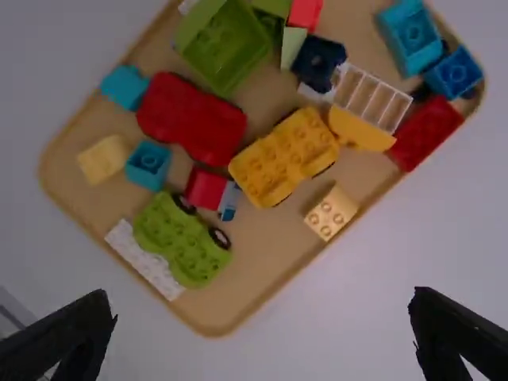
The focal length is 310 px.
narrower than 7 cm, the red block @ x=426, y=132? True or false? True.
Measure the pale yellow block @ x=331, y=213 to the red block @ x=426, y=132, straight line. I need it in centimeters. 11.1 cm.
What's the z-distance of the pale yellow block @ x=331, y=213 from the camera (centimeters)? 29.2 cm.
Find the distance between the red block @ x=426, y=132 and the camera. I need it in centimeters. 27.5 cm.
